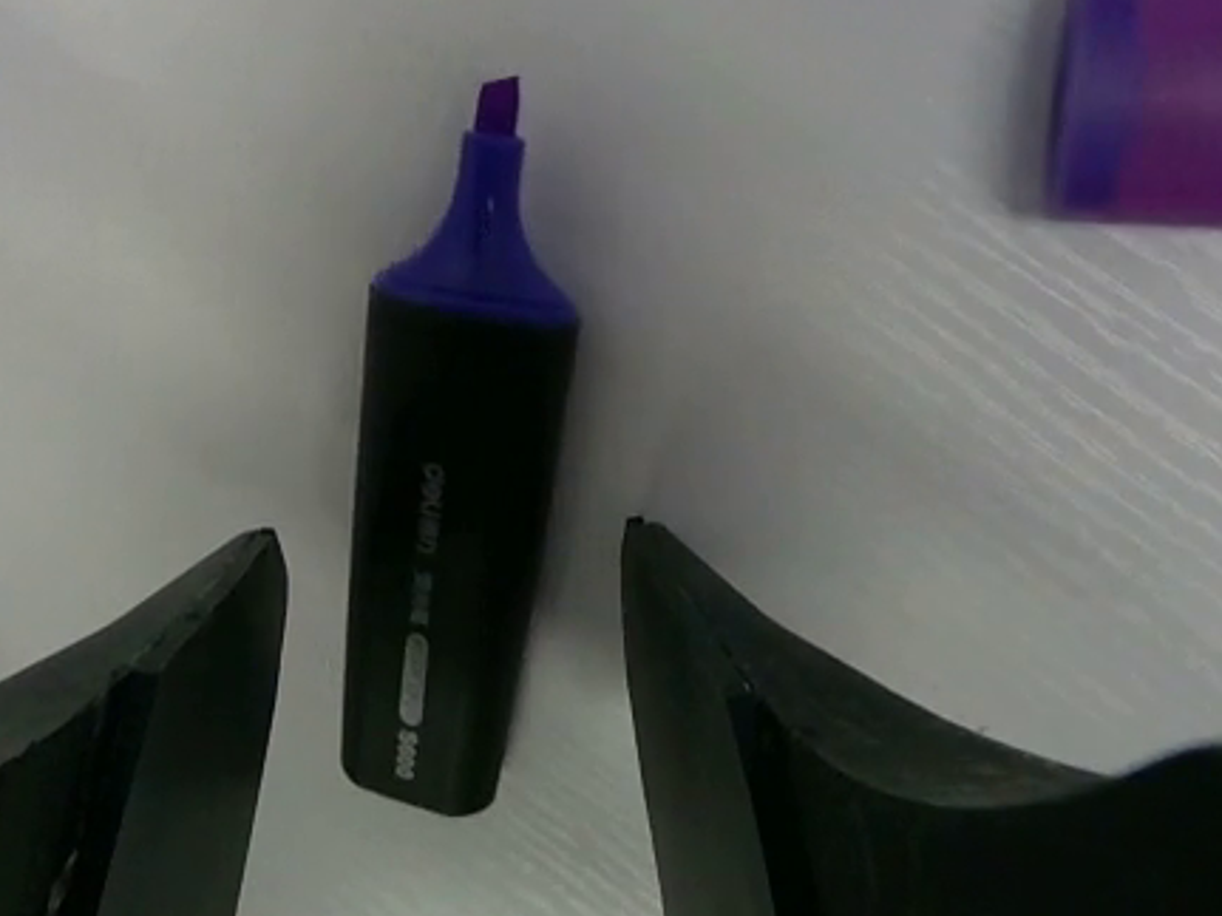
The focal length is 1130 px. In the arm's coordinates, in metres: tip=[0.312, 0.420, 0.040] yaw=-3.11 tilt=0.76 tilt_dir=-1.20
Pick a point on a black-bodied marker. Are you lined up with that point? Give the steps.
Black-bodied marker: at (469, 327)
Spot straight below the gripper: (451, 550)
Error right in the image: about 0.006 m
Error up in the image: about 0.030 m
Image right, in the arm's axes = (cos(yaw), sin(yaw)) = (cos(-3.11), sin(-3.11)) = (-1.000, -0.032)
Image up, in the arm's axes = (-sin(yaw), cos(yaw)) = (0.032, -1.000)
Move = error right * image right + error up * image up = 0.006 * (-1.000, -0.032) + 0.030 * (0.032, -1.000) = (-0.005, -0.030) m
Goal = tip + move = (0.312, 0.420) + (-0.005, -0.030) = (0.307, 0.390) m
Length of the move = sqrt((-0.005)^2 + (-0.030)^2) = 0.030 m
Lined up (within 0.02 m)? 0.030 >= 0.02, so no
